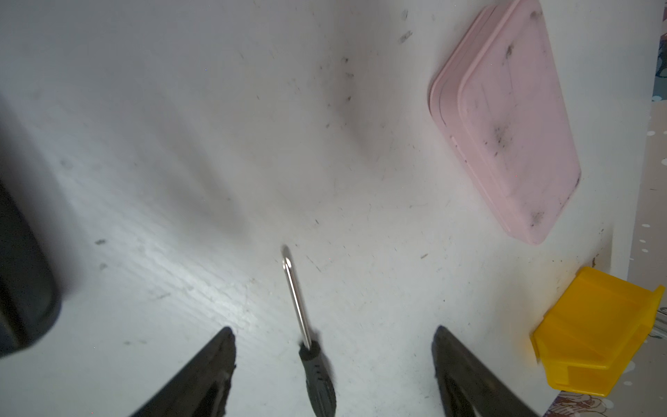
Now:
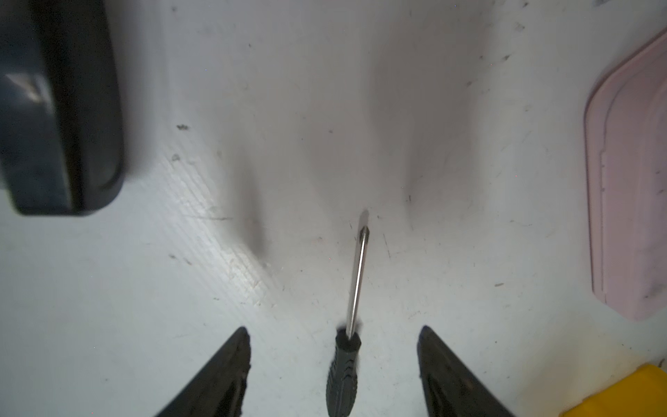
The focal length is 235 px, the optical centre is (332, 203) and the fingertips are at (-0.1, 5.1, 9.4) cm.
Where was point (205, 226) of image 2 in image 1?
[148, 308]
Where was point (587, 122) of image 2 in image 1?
[433, 117]
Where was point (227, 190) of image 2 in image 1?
[158, 274]
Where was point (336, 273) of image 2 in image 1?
[279, 301]
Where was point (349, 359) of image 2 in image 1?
[314, 365]
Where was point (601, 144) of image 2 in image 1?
[447, 131]
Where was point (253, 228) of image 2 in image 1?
[191, 294]
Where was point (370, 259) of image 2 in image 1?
[303, 279]
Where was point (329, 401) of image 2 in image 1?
[313, 407]
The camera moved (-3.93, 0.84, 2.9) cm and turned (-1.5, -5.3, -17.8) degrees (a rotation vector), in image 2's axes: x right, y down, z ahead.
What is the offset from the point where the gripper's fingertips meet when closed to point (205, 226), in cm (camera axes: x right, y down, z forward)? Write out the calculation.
Same point in image 1: (148, 308)
Lens distortion: small
Without the rotation = (148, 308) rotated by (1.5, 5.3, 17.8) degrees = (162, 241)
Shift in x = 162 - 205 = -43 px
Pixels from centre = 162 - 332 = -170 px
Depth = (focal length * move right - pixels from centre * move ahead) / shift = (235 * (-3.93) - (-170) * 2.9) / (-43) = (-923.55 - (-493)) / (-43) = -430.55 / (-43) = 10.0 cm
Right of the camera = (x - centre x) * depth / focal length = (205 - 332) * 10.0 / 235 = -5.4 cm
Down from the camera = (y - centre y) * depth / focal length = (226 - 203) * 10.0 / 235 = 1.0 cm
From the fingertips = (right, down, depth) - fingertips = (-5.4, 1.0, 10.0) - (-0.1, 5.1, 9.4) = (-5.3, -4.1, 0.6) cm
Between the fingers? no
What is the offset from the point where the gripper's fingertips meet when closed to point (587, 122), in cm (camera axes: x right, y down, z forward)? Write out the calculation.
Same point in image 1: (433, 117)
Lens distortion: small
Without the rotation = (433, 117) rotated by (1.5, 5.3, 17.8) degrees = (485, 146)
Shift in x = 485 - 587 = -102 px
Pixels from centre = 485 - 332 = 153 px
Depth = (focal length * move right - pixels from centre * move ahead) / shift = (235 * (-3.93) - 153 * 2.9) / (-102) = (-923.55 - 443.7) / (-102) = -1367.25 / (-102) = 13.4 cm
Right of the camera ~ 14.7 cm
Down from the camera ~ -4.4 cm
From the fingertips = (right, down, depth) - fingertips = (14.7, -4.4, 13.4) - (-0.1, 5.1, 9.4) = (14.8, -9.5, 4.0) cm
Between the fingers? no
